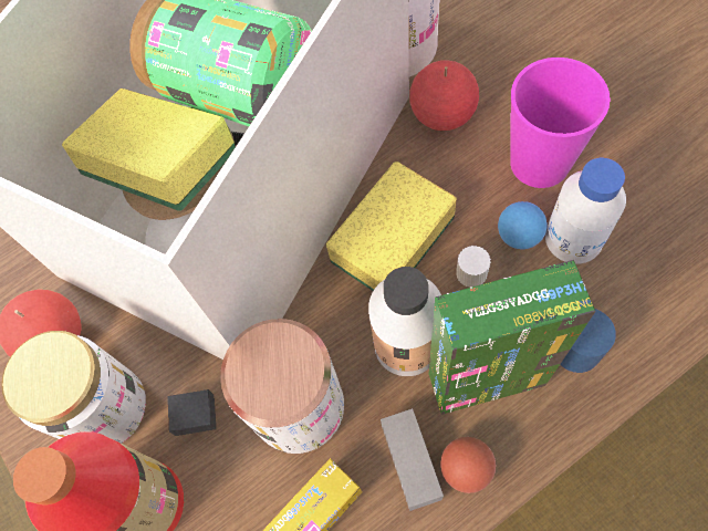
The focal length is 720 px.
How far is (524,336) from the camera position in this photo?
0.42 m

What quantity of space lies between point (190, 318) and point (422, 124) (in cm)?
30.1

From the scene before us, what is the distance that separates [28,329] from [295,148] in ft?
0.85

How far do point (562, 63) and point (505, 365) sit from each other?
0.847 feet

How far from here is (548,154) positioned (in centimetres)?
57.6

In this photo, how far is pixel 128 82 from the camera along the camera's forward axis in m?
0.61

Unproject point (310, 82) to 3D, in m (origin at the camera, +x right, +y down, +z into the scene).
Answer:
(-0.028, -0.117, 0.464)

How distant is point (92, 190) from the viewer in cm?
62.7

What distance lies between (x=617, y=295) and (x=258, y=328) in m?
0.30

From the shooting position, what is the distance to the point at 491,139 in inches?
26.10

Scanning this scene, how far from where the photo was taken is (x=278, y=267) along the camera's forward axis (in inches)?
21.58

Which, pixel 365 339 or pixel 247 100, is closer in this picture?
pixel 247 100

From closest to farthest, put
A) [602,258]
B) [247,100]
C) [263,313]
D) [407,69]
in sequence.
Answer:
1. [247,100]
2. [263,313]
3. [602,258]
4. [407,69]

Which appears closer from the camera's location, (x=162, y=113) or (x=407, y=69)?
(x=162, y=113)

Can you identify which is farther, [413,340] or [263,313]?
[263,313]

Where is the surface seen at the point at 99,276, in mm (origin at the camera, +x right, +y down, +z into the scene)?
(-186, 8, 529)

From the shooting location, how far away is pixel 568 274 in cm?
42.2

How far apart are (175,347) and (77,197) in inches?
6.00

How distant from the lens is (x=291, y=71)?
1.430ft

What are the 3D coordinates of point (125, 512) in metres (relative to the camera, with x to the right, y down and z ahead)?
(-0.142, 0.153, 0.449)

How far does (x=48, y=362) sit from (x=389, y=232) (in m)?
0.27

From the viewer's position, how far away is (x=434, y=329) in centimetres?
46.7

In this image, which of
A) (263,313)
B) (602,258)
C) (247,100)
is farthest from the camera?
(602,258)
